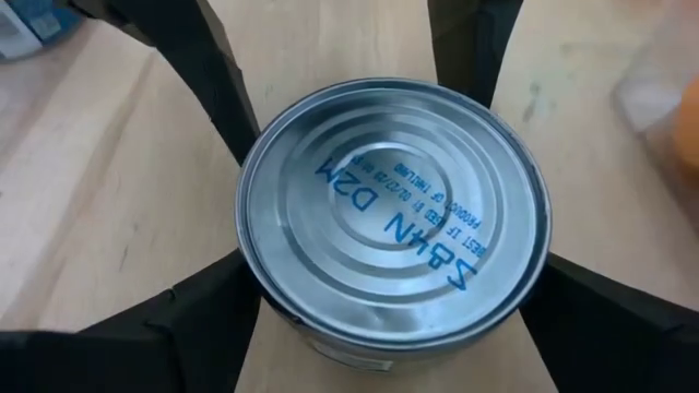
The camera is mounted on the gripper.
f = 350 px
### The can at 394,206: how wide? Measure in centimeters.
7.2

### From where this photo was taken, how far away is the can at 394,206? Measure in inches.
3.3

